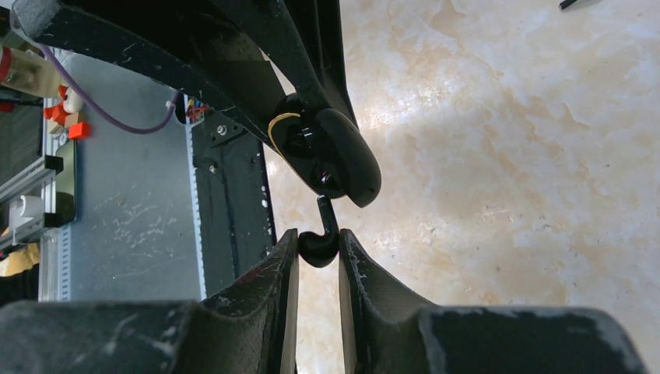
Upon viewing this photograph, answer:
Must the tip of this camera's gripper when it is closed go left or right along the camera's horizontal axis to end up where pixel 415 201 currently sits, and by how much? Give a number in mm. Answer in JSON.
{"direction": "right", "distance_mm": 84}

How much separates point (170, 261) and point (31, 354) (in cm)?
49.7

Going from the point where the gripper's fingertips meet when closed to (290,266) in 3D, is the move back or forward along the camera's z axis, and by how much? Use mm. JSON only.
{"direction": "back", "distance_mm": 47}

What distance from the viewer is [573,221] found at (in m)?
0.256

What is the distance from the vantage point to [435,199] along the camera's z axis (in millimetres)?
310

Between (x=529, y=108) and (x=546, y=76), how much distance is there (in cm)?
2.9

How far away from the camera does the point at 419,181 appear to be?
320mm

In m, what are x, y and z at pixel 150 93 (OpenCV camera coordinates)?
(-0.299, -0.159, 0.556)

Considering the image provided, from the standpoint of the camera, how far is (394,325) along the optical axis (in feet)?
0.131

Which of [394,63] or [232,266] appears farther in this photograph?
[232,266]

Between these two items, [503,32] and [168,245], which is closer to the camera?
[503,32]

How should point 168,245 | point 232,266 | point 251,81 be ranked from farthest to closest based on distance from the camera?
point 168,245, point 232,266, point 251,81

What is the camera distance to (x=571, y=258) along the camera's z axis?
25.4cm

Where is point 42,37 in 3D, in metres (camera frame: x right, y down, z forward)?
(-0.085, -0.045, 0.098)

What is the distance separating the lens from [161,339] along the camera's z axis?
1.24 inches

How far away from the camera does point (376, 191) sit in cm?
14.5

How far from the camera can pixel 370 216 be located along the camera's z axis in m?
0.340

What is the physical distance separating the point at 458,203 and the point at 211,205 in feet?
1.019

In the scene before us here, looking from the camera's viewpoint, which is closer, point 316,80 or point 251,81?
point 316,80

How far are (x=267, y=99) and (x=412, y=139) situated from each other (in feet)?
0.656

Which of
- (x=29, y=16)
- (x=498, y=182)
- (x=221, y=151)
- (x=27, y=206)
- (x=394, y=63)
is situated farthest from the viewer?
(x=27, y=206)

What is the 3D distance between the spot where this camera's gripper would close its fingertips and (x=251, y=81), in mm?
78

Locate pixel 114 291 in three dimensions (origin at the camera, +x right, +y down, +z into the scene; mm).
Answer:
(-346, 163, 536)

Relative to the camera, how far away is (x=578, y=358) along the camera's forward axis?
0.101ft

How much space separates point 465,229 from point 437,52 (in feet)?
0.562

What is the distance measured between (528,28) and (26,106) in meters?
3.843

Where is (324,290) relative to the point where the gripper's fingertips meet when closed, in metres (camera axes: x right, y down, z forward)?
(-0.002, 0.086, 0.206)
